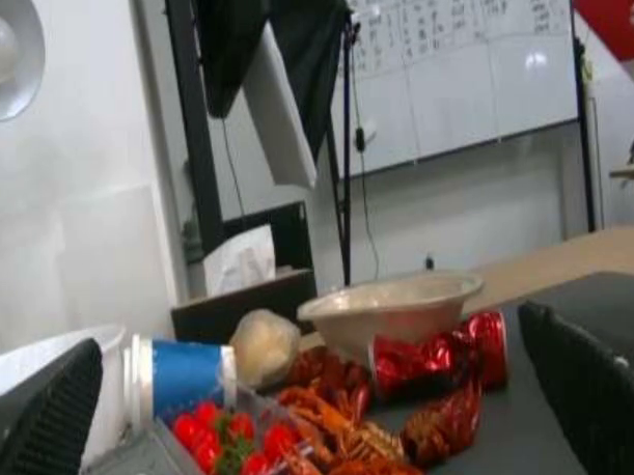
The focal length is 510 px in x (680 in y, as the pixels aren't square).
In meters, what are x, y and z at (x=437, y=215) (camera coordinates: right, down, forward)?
(0.746, -0.096, 3.294)

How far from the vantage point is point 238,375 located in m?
0.583

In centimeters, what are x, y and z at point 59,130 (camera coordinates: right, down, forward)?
(-42.9, -13.5, 81.5)

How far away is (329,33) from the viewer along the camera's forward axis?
158.8 centimetres

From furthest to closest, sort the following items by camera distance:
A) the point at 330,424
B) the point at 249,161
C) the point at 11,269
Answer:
the point at 249,161 > the point at 11,269 > the point at 330,424

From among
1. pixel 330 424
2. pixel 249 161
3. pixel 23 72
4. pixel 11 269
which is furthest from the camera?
pixel 249 161

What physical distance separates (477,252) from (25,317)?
117.29 inches

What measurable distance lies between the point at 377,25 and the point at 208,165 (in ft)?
6.611

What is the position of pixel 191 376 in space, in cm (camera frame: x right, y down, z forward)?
(-13.8, 11.6, 54.0)

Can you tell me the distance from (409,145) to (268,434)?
256.8cm

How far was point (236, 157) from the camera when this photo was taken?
9.734ft

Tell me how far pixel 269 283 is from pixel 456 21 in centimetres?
245.7

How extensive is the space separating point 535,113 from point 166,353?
2.928 meters

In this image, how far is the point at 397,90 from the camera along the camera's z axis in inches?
112.37

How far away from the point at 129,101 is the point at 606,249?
0.835 meters

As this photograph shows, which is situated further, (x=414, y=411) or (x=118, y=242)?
(x=118, y=242)

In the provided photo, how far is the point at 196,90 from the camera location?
1000mm

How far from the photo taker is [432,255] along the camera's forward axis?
3.295 meters

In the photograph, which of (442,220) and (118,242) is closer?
(118,242)

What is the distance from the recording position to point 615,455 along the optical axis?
4.00 inches

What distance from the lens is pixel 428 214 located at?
327.7 cm

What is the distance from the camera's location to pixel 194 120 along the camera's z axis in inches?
39.44

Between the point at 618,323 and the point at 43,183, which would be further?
the point at 43,183
